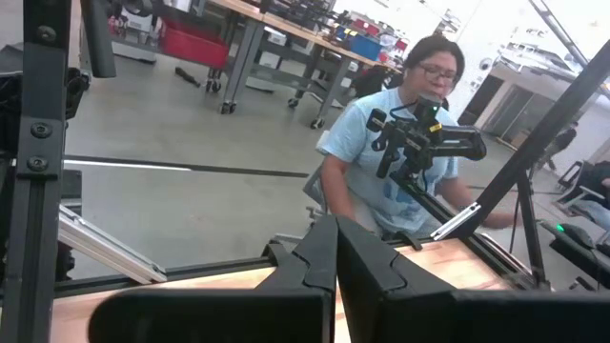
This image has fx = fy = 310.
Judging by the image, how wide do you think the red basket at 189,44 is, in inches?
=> 10.0
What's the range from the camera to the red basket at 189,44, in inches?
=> 102.8
